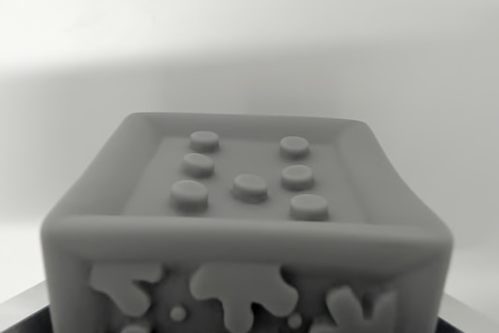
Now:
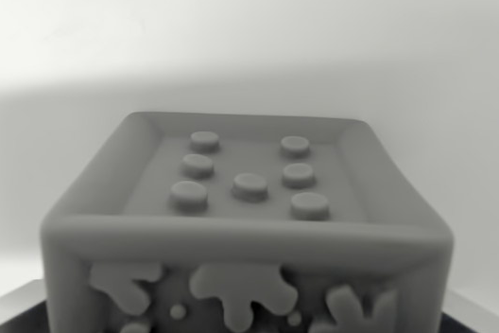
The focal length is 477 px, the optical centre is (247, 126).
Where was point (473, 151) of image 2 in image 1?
[448, 131]
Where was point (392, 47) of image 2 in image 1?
[375, 38]
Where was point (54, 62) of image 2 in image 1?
[76, 52]
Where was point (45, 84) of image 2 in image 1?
[69, 71]
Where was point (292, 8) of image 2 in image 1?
[286, 3]
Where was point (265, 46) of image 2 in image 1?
[262, 37]
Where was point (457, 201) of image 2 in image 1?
[434, 175]
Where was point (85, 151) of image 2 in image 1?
[103, 131]
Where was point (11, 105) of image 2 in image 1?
[38, 90]
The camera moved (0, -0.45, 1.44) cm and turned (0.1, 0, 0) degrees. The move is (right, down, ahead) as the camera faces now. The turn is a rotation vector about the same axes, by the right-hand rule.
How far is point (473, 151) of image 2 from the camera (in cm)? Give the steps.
In image 1: (448, 131)
Lens distortion: small
Without the rotation = (448, 131) rotated by (-0.1, 0, 0) degrees = (448, 132)
Shift in x = 448 - 473 = -25 px
Pixels from centre = 448 - 247 = 201 px
Depth = (focal length * move right - pixels from centre * move ahead) / shift = (477 * 0 - 201 * 1.44) / (-25) = (0 - 289.44) / (-25) = -289.44 / (-25) = 11.6 cm
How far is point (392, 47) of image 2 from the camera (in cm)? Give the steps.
In image 1: (375, 38)
Lens distortion: small
Without the rotation = (375, 38) rotated by (-0.1, 0, 0) degrees = (375, 39)
Shift in x = 375 - 392 = -17 px
Pixels from centre = 375 - 247 = 128 px
Depth = (focal length * move right - pixels from centre * move ahead) / shift = (477 * 0 - 128 * 1.44) / (-17) = (0 - 184.32) / (-17) = -184.32 / (-17) = 10.8 cm
